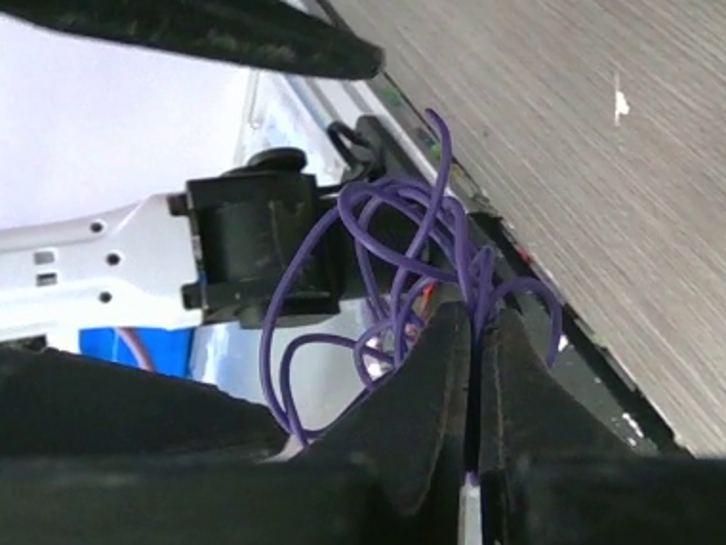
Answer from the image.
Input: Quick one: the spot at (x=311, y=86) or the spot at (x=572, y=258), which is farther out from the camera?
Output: the spot at (x=311, y=86)
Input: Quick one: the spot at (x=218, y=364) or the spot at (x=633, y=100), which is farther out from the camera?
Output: the spot at (x=218, y=364)
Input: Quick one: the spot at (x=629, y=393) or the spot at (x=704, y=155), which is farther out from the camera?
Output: the spot at (x=629, y=393)
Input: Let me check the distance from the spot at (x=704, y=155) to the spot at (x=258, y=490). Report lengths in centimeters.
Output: 32.4 centimeters
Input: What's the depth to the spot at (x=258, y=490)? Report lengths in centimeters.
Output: 3.5 centimeters
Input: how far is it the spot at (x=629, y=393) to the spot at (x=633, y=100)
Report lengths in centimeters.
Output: 13.6 centimeters
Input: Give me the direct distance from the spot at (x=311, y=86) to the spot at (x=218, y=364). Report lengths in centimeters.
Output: 38.4 centimeters
